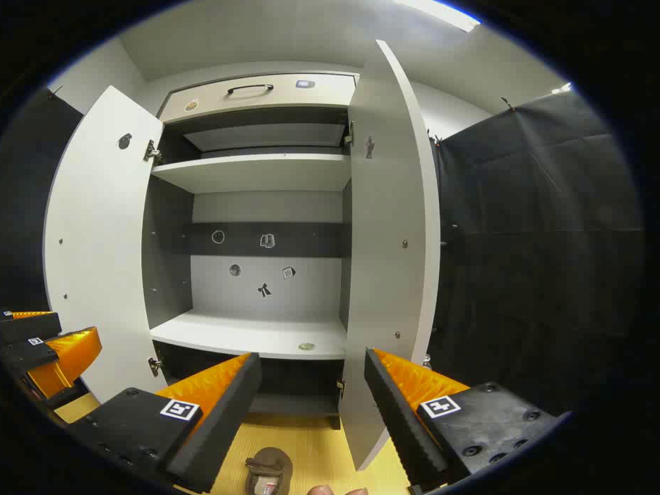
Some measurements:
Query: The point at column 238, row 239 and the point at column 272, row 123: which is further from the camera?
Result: the point at column 238, row 239
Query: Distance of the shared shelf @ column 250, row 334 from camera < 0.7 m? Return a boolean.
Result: true
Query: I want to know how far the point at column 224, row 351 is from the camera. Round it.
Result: about 0.39 m
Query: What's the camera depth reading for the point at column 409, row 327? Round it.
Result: about 0.18 m
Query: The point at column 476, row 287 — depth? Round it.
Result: about 0.88 m
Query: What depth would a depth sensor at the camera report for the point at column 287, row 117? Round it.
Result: about 0.47 m
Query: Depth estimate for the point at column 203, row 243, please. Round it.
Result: about 0.67 m
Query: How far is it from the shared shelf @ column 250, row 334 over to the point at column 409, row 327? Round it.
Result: about 0.43 m
